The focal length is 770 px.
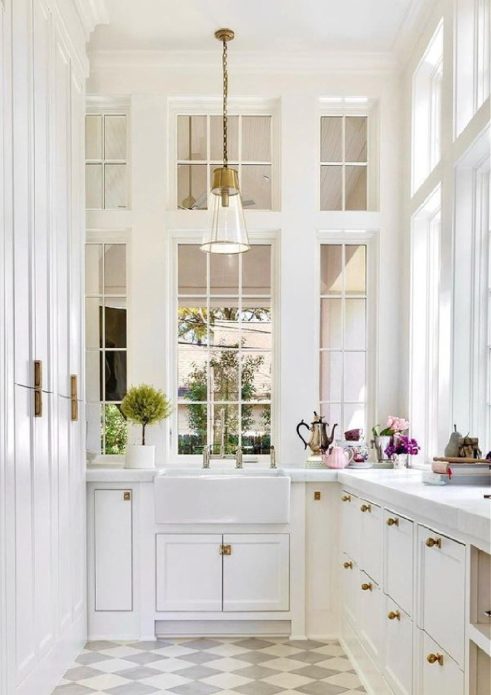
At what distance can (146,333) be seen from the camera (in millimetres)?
4684

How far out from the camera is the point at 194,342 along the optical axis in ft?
15.9

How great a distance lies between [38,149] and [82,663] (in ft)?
8.02

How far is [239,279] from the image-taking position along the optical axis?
4.86m

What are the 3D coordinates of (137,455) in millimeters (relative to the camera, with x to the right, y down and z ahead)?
(-614, 612, 4355)

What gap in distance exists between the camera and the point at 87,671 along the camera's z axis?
144 inches

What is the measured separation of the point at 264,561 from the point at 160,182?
7.62 ft

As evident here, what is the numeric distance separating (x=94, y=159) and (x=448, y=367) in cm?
258

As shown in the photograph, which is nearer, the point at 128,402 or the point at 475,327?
the point at 475,327

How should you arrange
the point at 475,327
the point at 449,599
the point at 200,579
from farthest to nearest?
the point at 200,579 > the point at 475,327 > the point at 449,599

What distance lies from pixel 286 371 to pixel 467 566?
107 inches

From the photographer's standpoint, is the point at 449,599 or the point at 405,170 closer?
the point at 449,599

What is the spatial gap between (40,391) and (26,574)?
27.7 inches

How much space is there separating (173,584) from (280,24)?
3.15 meters

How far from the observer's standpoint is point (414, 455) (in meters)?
4.34

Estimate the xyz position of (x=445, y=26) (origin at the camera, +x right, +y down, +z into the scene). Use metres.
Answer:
(0.97, -1.56, 3.72)

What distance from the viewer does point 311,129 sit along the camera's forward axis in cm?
473

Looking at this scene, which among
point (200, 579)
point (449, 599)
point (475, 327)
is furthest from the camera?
point (200, 579)

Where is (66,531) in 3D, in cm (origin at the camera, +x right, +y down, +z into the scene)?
(-86, 88, 366)

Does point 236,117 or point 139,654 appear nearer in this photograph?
point 139,654

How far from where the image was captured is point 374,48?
4605 millimetres

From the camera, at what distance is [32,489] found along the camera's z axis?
9.97 feet

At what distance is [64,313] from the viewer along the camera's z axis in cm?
370
